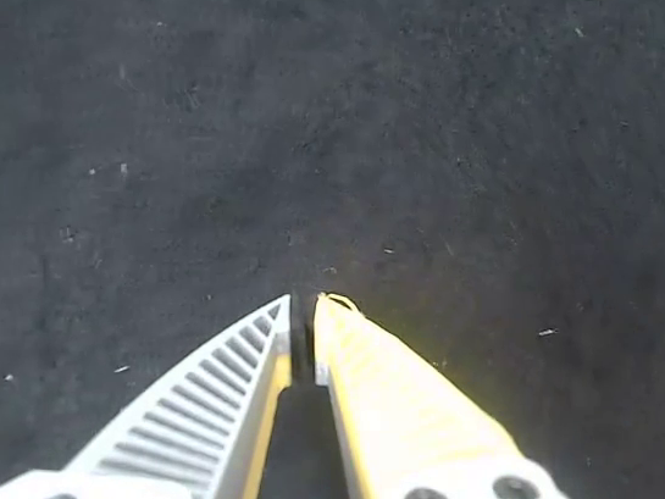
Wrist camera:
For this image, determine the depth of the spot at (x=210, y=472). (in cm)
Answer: about 8.1 centimeters
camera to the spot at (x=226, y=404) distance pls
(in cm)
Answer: about 9.6 centimeters
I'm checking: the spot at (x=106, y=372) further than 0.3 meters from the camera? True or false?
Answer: false
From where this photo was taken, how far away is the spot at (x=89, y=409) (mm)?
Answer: about 143 millimeters
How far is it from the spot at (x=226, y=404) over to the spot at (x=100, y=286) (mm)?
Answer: about 68 millimeters
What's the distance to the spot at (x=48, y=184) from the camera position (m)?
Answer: about 0.147 meters
